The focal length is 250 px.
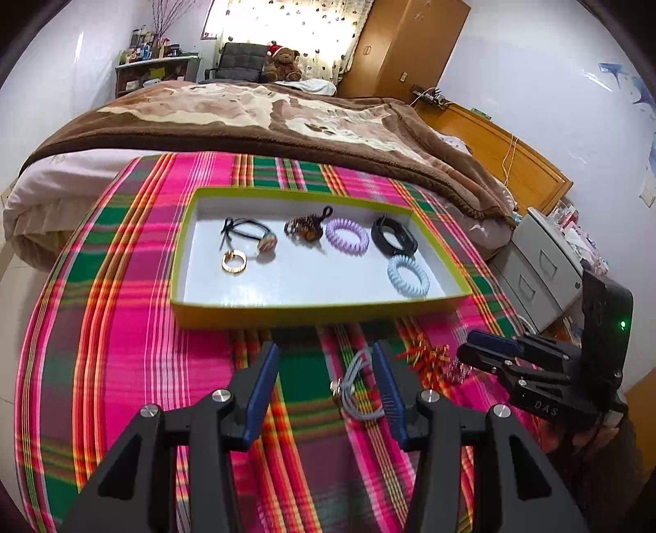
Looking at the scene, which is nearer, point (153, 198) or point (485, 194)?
point (153, 198)

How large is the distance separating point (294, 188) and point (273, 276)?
0.565ft

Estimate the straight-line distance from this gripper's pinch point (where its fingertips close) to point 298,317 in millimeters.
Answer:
52

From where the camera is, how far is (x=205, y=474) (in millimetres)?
44

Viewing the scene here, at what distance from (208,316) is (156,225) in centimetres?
14.4

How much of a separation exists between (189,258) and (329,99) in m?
1.793

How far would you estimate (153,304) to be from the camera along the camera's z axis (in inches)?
6.41

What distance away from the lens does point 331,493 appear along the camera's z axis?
0.116 m

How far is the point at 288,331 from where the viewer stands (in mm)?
188

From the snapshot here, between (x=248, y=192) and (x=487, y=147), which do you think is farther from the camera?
(x=487, y=147)

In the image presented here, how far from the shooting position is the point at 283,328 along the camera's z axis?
0.189 m

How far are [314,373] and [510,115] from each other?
1837 mm

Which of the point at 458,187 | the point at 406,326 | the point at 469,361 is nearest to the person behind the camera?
the point at 469,361

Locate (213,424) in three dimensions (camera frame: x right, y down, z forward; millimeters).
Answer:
(-33, 43, 62)

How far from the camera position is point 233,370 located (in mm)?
155

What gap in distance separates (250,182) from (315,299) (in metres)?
0.203

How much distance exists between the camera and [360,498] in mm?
117

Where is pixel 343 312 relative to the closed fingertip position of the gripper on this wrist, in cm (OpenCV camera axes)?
(1.5, -1.3, 5.6)

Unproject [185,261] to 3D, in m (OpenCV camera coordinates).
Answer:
(-0.116, -0.018, 0.188)

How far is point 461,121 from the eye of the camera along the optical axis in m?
1.310

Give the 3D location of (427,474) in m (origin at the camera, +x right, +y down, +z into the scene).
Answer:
(0.026, 0.049, 0.046)

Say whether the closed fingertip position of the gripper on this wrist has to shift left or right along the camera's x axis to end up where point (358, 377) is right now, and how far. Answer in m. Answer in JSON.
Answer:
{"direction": "right", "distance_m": 0.026}

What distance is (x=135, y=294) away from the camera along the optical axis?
162mm

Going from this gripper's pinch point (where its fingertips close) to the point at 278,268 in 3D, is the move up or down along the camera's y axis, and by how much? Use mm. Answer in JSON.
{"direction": "up", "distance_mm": 47}

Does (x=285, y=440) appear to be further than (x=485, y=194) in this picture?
No

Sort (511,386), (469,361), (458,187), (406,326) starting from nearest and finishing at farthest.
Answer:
(511,386) < (469,361) < (406,326) < (458,187)

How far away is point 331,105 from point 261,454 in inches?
67.41
